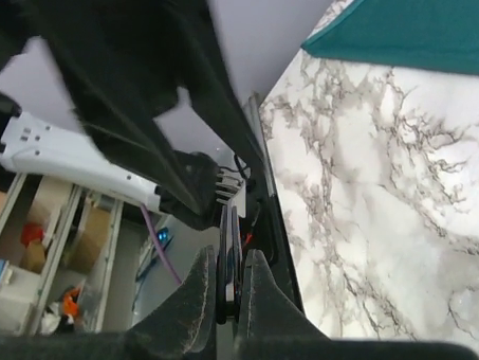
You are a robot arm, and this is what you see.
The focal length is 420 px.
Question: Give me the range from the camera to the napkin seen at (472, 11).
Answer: The napkin seen at (472, 11) sits 0.375 m from the camera.

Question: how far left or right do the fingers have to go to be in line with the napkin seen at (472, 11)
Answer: In the left-right direction, the napkin seen at (472, 11) is displaced from the claw by 0.208 m to the right.

